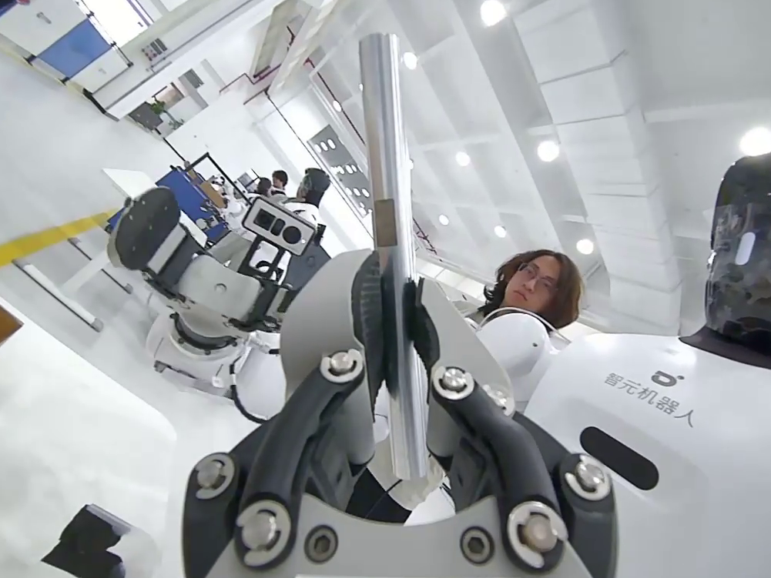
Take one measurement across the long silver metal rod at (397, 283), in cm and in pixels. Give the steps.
Actual size ≈ 14.9 cm
Opposite edges: (378, 33), (413, 478)
Apparent size = √((413 - 378)² + (478 - 33)²) = 446 px
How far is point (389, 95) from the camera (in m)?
0.113
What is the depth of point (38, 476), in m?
0.347
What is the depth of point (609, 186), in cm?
440.9
